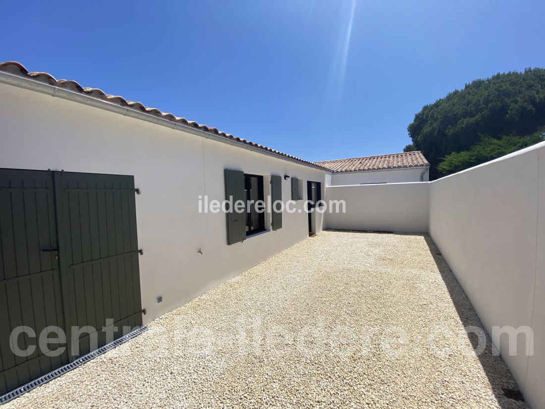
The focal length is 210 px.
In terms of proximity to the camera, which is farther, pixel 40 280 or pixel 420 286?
pixel 420 286

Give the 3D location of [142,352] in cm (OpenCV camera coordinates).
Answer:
(-182, 207, 296)

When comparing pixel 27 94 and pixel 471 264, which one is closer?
pixel 27 94

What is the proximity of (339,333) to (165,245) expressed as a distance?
10.9 ft

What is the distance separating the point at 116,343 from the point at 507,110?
3548cm

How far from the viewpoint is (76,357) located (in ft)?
9.23

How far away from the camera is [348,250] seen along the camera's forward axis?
27.1ft

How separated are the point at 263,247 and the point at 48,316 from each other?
5139 mm

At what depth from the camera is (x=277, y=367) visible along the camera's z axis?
264 cm

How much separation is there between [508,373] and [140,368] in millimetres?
4360

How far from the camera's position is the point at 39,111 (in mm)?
2508

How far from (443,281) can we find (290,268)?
3.83m

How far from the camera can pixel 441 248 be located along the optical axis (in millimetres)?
7562

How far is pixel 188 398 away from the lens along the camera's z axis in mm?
2232

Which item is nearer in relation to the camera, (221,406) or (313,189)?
(221,406)

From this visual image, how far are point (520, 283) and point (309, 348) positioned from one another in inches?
99.7

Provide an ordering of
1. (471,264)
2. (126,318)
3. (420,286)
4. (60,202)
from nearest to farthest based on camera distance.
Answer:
1. (60,202)
2. (126,318)
3. (471,264)
4. (420,286)

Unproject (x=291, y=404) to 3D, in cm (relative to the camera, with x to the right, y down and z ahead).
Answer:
(19, 201, 212)

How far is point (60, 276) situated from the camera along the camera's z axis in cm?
262

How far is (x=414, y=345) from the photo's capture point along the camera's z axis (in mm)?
2938

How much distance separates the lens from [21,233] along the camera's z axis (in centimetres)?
235

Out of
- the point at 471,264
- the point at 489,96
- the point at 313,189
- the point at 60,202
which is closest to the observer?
the point at 60,202

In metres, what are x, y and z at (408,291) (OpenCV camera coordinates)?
(3.01, 1.92, 4.68)
